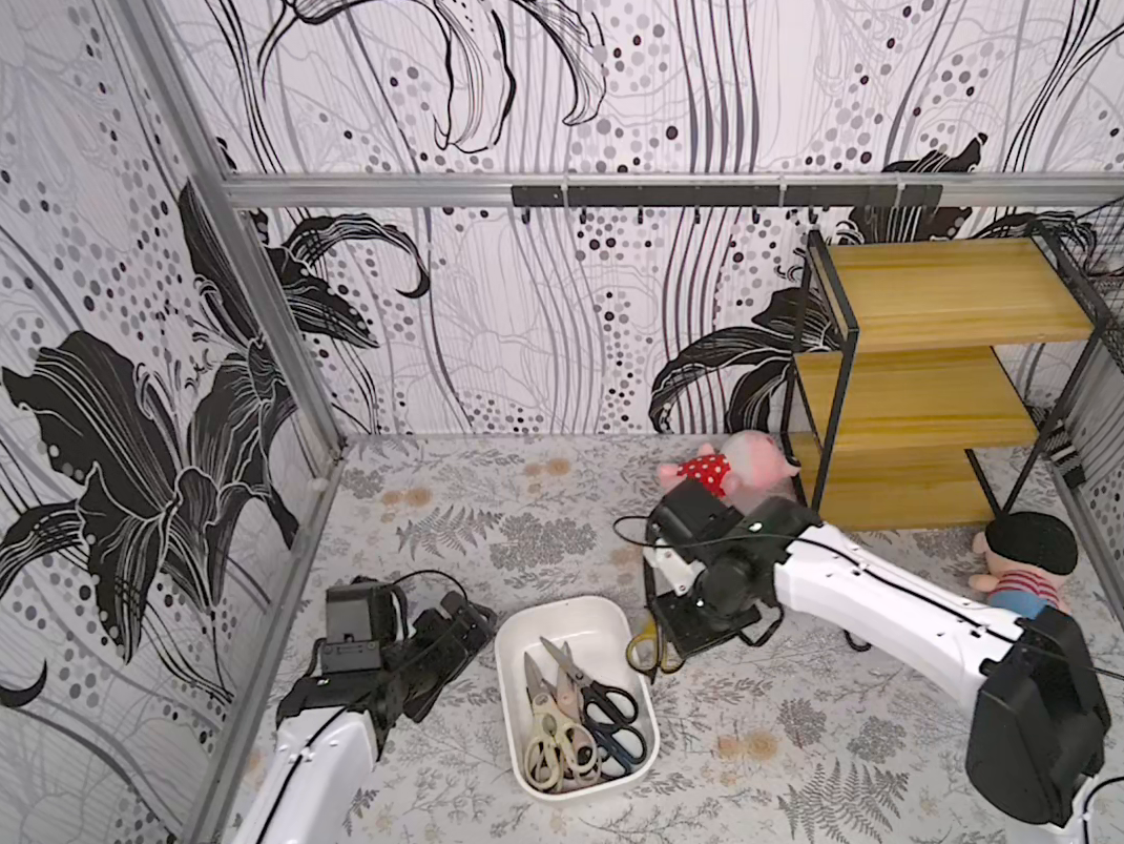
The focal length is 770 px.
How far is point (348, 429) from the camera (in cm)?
125.8
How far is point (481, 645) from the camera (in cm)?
78.4
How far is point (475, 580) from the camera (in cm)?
106.9
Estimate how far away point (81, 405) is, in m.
0.733
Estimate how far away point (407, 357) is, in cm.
115.4
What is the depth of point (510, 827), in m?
0.854
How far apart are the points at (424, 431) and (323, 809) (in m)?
0.838
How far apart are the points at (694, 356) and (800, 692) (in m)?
0.516
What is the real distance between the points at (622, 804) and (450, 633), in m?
0.287
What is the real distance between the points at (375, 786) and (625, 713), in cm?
29.9
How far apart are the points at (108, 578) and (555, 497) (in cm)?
56.1
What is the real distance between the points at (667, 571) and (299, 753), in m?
0.389
